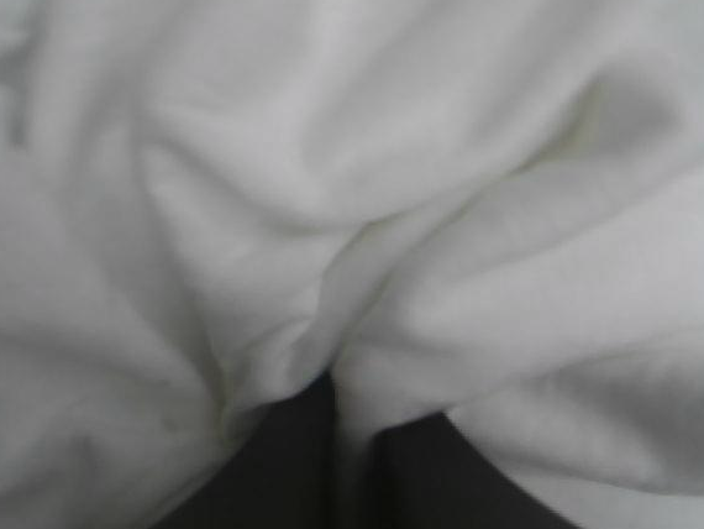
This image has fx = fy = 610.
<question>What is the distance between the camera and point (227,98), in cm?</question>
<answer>11.2 centimetres</answer>
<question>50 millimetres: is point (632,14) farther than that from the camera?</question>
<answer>Yep</answer>
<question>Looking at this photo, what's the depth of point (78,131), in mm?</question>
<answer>116 millimetres</answer>
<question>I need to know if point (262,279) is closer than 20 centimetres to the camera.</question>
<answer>Yep</answer>
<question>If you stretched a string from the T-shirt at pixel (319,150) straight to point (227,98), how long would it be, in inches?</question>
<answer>0.8 inches</answer>
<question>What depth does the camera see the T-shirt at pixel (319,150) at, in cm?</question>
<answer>11.4 centimetres</answer>
